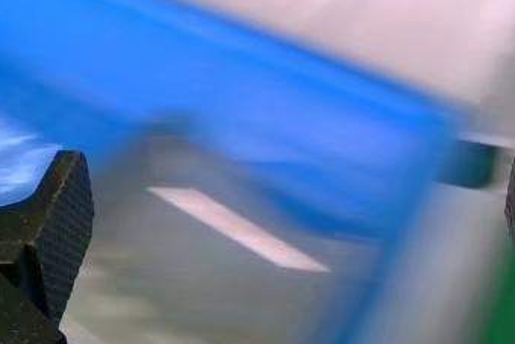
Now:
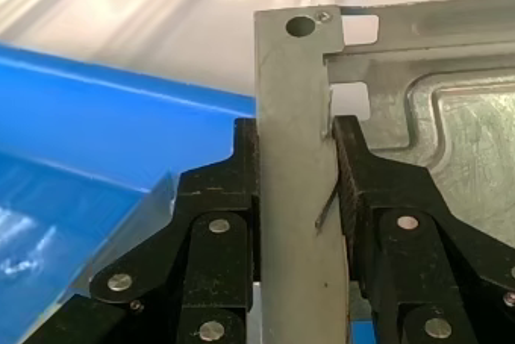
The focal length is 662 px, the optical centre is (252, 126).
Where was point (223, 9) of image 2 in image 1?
out of view
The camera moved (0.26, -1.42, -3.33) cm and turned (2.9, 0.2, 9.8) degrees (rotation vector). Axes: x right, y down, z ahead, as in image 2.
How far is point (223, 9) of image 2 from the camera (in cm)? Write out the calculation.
In image 1: out of view, so can't triangulate
Depth by eye: about 59.9 cm
